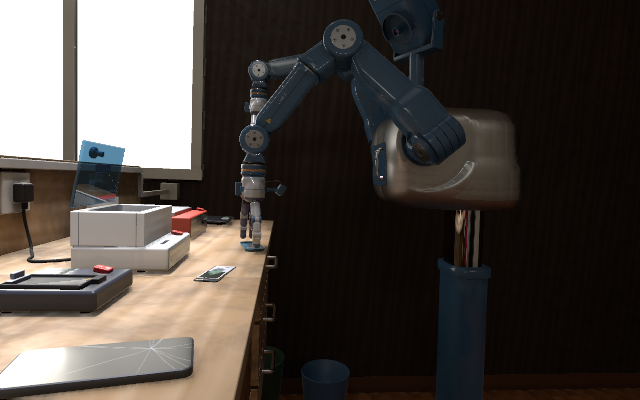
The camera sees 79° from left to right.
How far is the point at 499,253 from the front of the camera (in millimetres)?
2077

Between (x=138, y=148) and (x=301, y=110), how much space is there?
0.815 meters

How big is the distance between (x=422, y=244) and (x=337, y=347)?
700 mm

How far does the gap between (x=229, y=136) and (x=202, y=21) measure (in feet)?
1.813

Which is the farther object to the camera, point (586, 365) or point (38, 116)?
point (586, 365)

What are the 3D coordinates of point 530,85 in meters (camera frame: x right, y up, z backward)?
(1.112, 0.605, -2.040)

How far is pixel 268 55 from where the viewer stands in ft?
6.245

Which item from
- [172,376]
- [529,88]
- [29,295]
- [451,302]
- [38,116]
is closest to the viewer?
[172,376]

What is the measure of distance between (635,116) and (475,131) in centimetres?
174.1

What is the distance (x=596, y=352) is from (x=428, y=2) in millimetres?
2179

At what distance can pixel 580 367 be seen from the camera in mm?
2161

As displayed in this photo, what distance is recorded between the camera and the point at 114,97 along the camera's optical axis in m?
1.852

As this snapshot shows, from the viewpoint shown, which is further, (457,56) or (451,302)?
(457,56)

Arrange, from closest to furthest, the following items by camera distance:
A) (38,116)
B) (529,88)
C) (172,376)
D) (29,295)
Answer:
(172,376) → (29,295) → (38,116) → (529,88)

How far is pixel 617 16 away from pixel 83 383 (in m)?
2.742

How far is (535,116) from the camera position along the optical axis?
205.3cm

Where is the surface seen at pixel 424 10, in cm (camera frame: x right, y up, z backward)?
(28.4, 51.4, -104.8)

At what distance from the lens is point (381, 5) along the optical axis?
108.1 centimetres

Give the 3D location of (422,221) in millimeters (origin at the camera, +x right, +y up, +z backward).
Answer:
(538, -113, -2026)

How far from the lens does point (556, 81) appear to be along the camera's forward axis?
2053 mm

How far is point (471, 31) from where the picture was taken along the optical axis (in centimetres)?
199.4

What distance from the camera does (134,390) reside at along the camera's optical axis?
0.309 meters

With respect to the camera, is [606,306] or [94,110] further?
[606,306]
